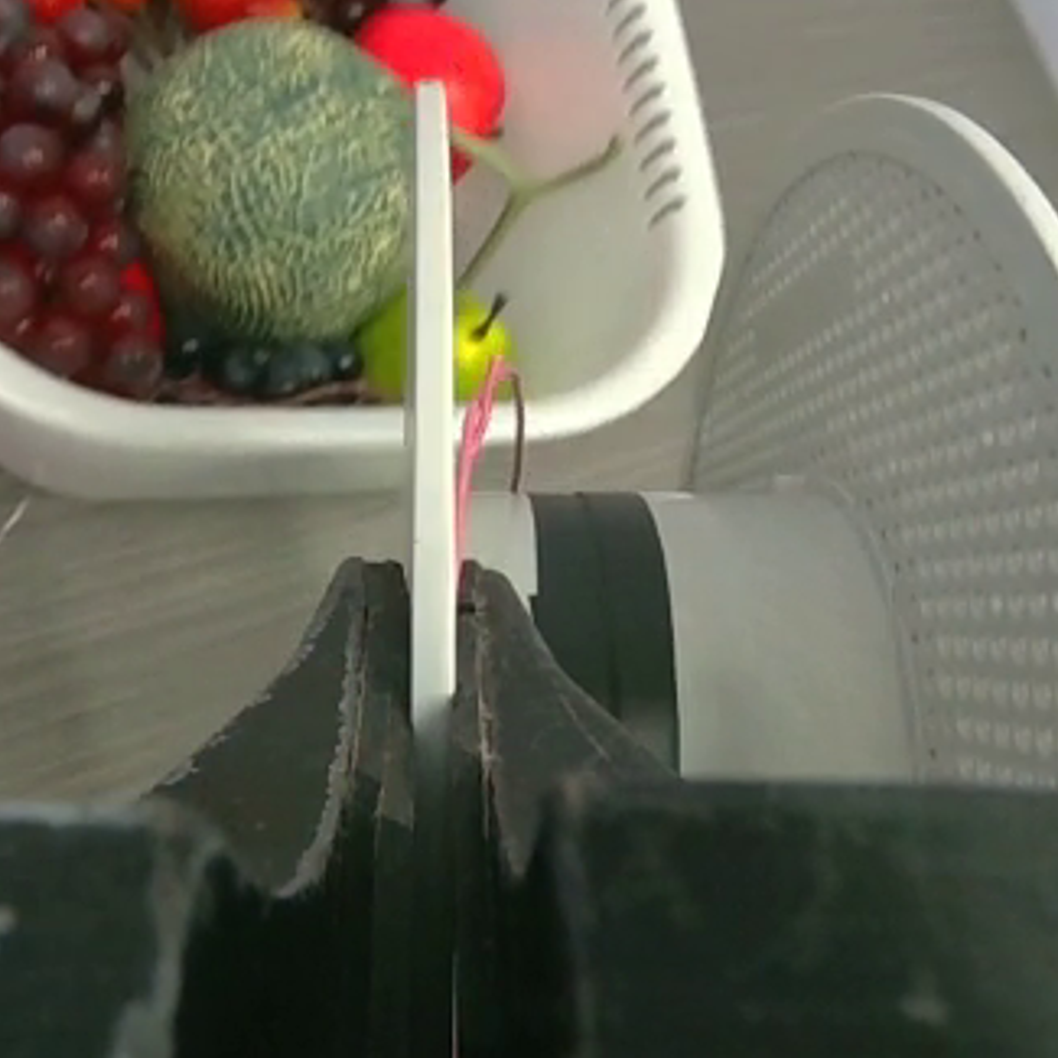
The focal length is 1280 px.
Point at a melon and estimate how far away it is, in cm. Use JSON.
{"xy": [268, 131], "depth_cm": 43.1}
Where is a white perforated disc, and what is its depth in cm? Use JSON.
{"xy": [919, 369], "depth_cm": 15.5}
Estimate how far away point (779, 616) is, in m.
0.164
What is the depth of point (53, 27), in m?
0.463
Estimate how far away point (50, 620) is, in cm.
47.0
